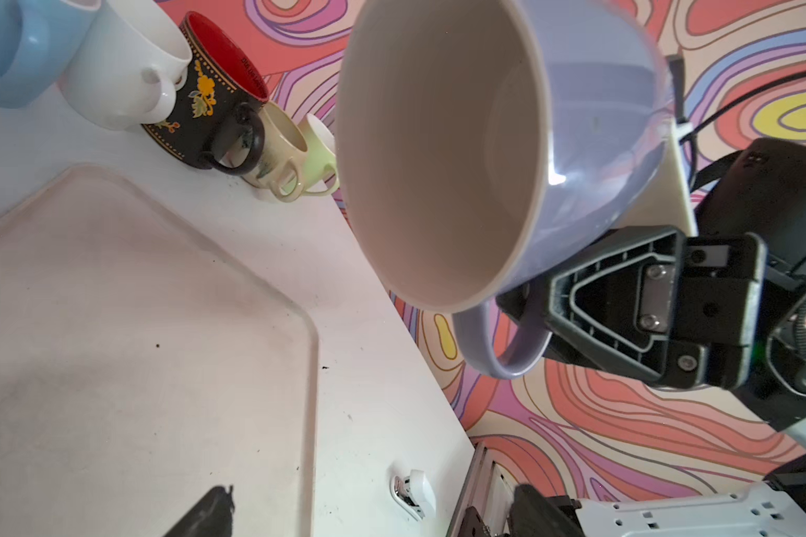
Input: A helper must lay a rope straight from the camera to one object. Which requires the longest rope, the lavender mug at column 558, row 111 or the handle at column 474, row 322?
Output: The handle.
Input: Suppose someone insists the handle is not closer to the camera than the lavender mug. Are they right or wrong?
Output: Right.
